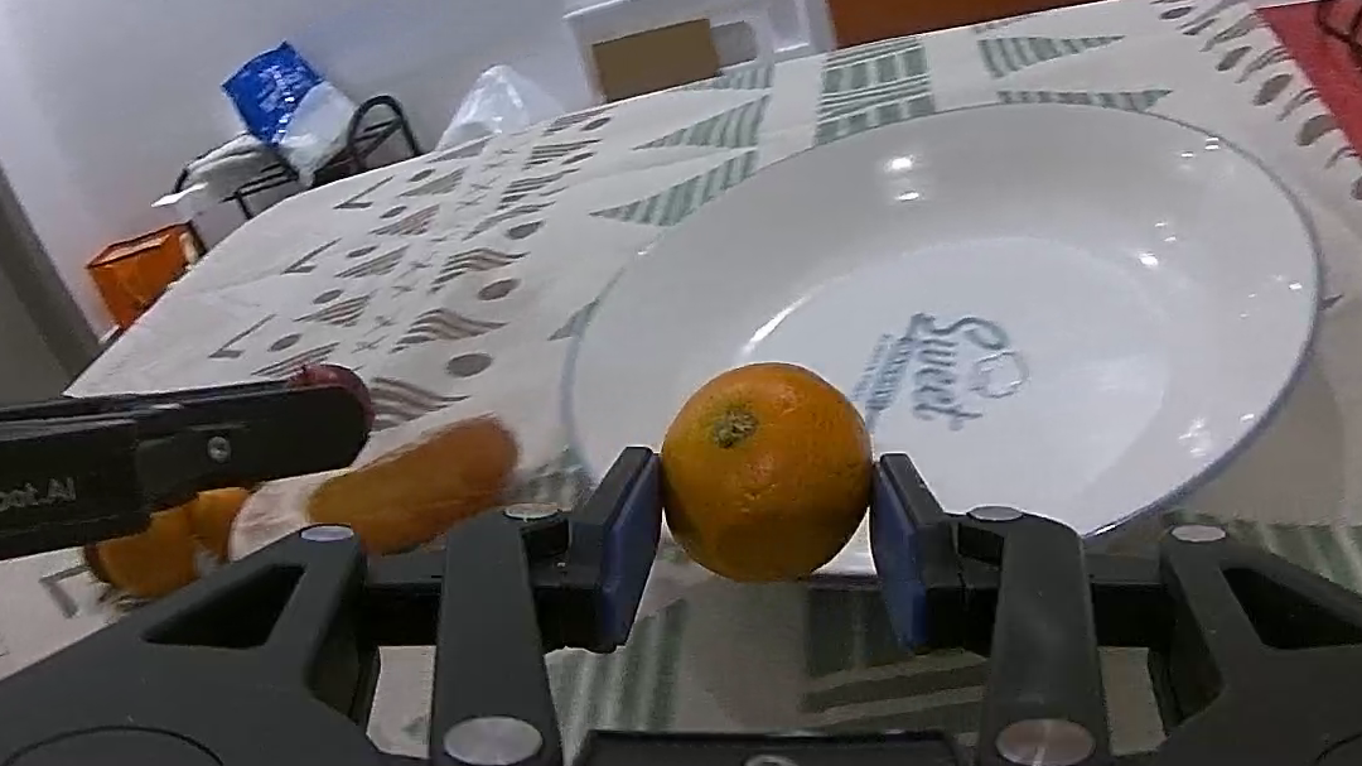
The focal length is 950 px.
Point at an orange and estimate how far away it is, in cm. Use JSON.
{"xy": [767, 470], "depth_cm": 12.5}
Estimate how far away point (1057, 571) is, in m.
0.08
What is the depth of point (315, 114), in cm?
188.3
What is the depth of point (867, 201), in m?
0.33
